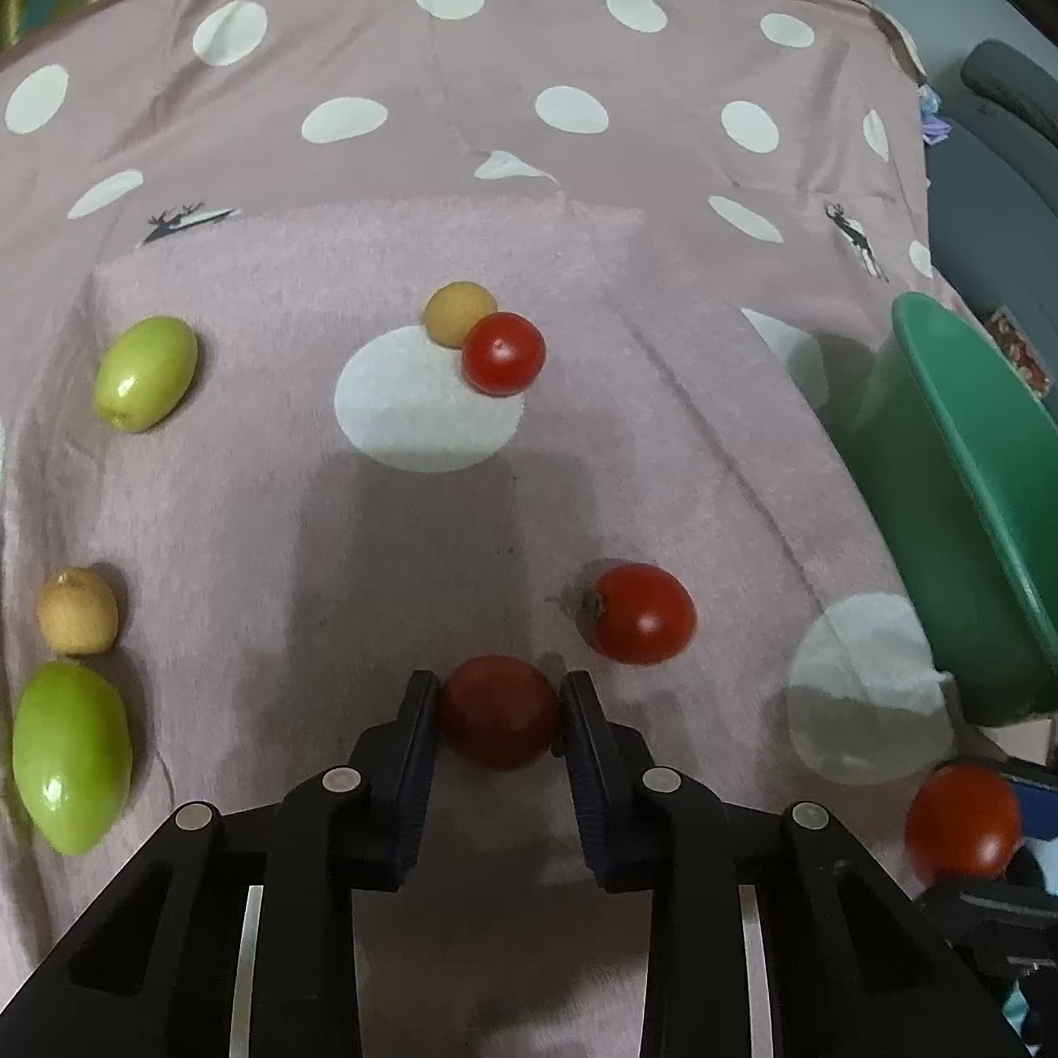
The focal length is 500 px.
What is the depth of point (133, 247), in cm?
18.7
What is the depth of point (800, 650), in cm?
13.4
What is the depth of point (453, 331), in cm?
17.0
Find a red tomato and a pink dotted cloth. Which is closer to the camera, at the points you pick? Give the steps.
Red tomato: at (498, 721), depth ≈ 10.5 cm
Pink dotted cloth: at (360, 522), depth ≈ 14.7 cm
Depths: 10.5 < 14.7
Closer to the camera: red tomato
